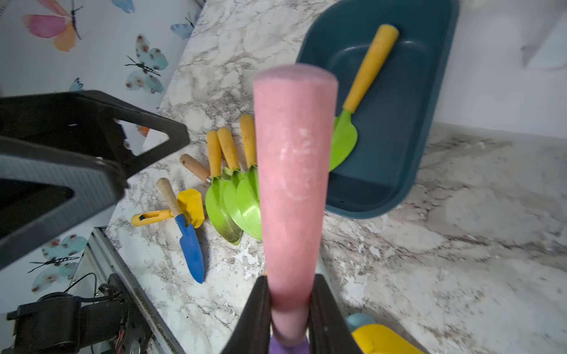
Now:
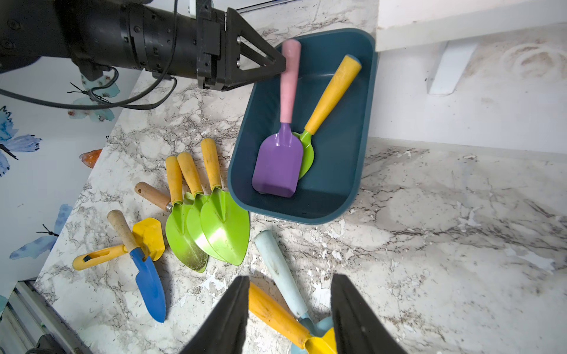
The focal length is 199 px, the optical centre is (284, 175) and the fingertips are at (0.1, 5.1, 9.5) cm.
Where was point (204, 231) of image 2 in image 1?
[239, 207]
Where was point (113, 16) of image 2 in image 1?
out of view
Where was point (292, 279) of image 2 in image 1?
[324, 268]
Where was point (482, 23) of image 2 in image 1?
out of view
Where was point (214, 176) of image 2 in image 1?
[251, 154]
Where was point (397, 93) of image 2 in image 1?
[477, 66]
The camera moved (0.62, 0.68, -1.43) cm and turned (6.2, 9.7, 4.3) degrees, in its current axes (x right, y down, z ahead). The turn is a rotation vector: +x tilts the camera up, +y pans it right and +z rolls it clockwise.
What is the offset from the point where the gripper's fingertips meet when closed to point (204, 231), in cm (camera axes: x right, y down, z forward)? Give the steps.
Match in image 1: (239, 207)
Lens distortion: small
Without the rotation = (239, 207) rotated by (-6.2, -9.7, -4.3) degrees = (204, 237)
Parallax in y = 237 - 231 = 6 px, too small to triangulate
Depth by eye ≈ 29.2 cm
Right of the camera ≈ -11.7 cm
Down from the camera ≈ 7.6 cm
Offset = (right, down, depth) - fingertips = (-11.7, 7.6, 29.2) - (0.1, 5.1, 9.5) = (-11.8, 2.5, 19.7) cm
Between the fingers? no
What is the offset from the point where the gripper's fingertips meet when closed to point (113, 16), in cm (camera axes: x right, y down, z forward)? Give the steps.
Match in image 1: out of view, so can't triangulate
Depth by eye ≈ 16.3 cm
Right of the camera ≈ -14.1 cm
Down from the camera ≈ -12.2 cm
Offset = (right, down, depth) - fingertips = (-14.1, -12.2, 16.3) - (0.1, 5.1, 9.5) = (-14.2, -17.3, 6.8) cm
Between the fingers? no
